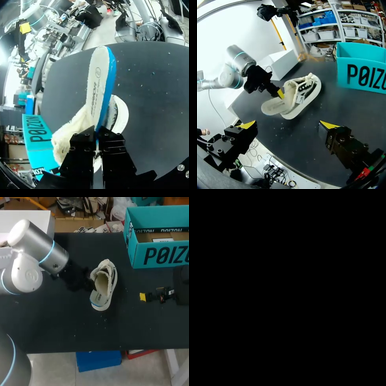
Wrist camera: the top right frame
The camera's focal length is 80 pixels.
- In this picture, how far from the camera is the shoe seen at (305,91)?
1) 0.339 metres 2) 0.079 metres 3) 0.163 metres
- 1
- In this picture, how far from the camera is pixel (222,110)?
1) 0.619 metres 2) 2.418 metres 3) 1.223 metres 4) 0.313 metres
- 3
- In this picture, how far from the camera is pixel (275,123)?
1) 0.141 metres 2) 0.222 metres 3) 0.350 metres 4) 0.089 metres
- 3
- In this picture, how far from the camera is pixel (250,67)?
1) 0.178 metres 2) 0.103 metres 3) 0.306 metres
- 3
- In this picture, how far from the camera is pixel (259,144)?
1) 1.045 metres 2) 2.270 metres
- 1
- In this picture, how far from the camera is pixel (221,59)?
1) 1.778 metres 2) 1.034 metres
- 2
